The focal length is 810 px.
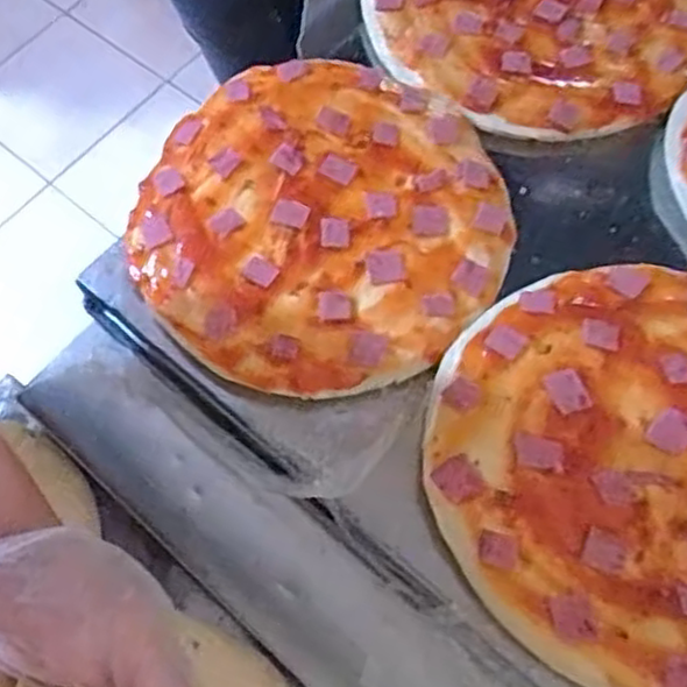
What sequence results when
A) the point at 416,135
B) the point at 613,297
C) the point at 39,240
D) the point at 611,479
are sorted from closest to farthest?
the point at 611,479
the point at 613,297
the point at 416,135
the point at 39,240

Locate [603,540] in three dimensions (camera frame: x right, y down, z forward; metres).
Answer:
(0.108, 0.082, 0.364)

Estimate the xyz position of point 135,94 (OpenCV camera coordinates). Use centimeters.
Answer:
(-40.8, -48.9, 152.9)

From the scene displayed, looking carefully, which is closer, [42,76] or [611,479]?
[611,479]

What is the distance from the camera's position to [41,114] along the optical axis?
1502mm

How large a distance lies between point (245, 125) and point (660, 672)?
1.072 ft

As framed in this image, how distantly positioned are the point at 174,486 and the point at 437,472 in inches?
6.00

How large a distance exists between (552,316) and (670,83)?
0.618ft

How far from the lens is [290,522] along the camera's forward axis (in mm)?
429

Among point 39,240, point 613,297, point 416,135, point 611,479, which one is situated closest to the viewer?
point 611,479

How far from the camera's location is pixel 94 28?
160.6cm

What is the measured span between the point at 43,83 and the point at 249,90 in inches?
50.03

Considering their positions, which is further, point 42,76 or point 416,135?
point 42,76

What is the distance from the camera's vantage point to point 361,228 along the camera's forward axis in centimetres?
43.3

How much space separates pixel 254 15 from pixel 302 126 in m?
0.21

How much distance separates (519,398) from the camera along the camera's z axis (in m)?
0.39

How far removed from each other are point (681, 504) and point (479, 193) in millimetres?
184

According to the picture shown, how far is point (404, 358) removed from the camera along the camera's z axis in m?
0.41

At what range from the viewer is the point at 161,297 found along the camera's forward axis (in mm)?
415

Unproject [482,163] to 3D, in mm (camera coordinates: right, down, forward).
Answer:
(76, -101, 463)

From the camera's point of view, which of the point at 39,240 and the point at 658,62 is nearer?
the point at 658,62

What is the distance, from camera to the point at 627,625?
34.7cm

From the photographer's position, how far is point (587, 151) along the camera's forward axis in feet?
1.61
